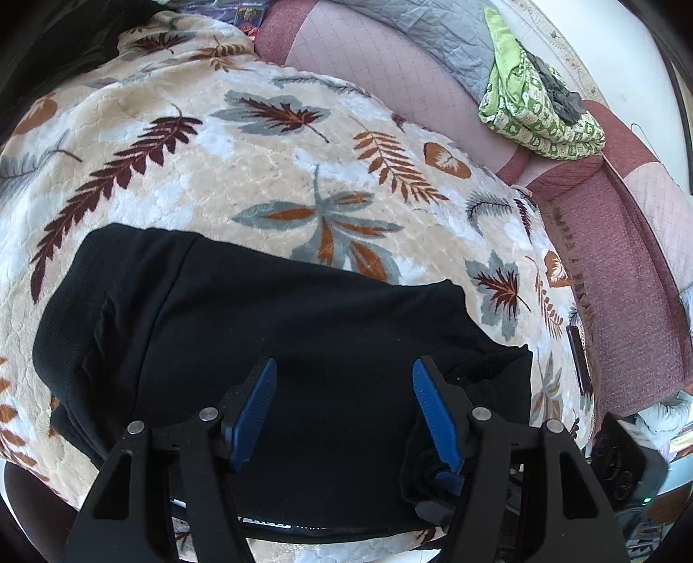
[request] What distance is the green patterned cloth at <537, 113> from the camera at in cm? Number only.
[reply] 37.3
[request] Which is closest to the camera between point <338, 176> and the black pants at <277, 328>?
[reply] black pants at <277, 328>
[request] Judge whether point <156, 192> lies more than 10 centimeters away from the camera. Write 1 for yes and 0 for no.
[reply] 1
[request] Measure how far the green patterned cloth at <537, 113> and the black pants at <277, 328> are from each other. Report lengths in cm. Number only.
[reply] 66.2
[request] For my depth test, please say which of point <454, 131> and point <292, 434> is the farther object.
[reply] point <454, 131>
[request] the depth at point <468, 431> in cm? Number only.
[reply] 6.5
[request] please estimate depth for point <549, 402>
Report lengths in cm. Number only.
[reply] 29.2
